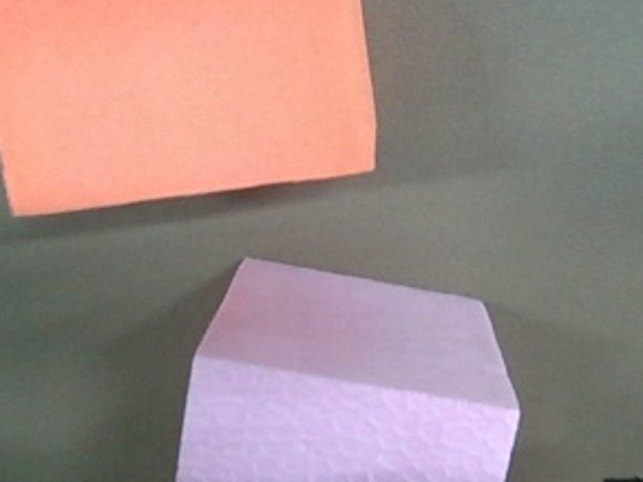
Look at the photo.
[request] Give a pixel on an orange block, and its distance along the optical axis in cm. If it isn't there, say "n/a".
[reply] (x=155, y=40), 14.3 cm
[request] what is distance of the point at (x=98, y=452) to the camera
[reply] Depth: 23.0 cm.
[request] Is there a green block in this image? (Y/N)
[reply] N
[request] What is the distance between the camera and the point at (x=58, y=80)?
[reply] 14.6 cm, roughly.
